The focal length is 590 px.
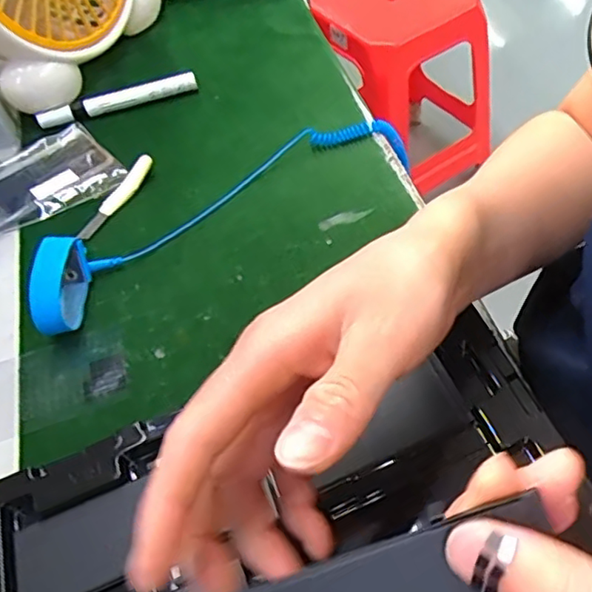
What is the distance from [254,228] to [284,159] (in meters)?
0.076

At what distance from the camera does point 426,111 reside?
1528 millimetres

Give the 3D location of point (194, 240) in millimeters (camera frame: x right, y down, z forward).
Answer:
(-74, -41, 448)

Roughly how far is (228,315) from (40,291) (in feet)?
0.389

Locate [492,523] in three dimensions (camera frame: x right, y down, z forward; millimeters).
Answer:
(50, 58, 144)

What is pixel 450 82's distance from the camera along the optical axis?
1340 mm

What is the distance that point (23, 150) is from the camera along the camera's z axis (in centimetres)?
52.6

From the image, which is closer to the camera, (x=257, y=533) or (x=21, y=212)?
(x=257, y=533)

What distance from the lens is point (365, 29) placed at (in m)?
1.124

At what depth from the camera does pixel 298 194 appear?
0.462 metres

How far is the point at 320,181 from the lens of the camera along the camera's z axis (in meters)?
0.471

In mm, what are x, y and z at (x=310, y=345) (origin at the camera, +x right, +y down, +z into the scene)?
(5, 17, 201)

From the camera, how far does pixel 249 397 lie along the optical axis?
195 millimetres

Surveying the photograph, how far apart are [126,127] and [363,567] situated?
0.477 m

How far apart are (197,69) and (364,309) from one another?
1.441 feet

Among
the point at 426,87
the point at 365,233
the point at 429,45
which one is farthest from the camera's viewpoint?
the point at 426,87

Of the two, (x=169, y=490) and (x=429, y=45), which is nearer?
(x=169, y=490)

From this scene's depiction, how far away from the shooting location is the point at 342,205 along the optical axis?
0.448m

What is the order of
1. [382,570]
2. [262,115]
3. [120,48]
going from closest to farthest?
[382,570] → [262,115] → [120,48]

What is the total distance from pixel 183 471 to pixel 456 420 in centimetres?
15.8

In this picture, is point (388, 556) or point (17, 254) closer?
point (388, 556)

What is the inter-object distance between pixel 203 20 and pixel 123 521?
522 mm

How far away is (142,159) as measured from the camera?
492 millimetres
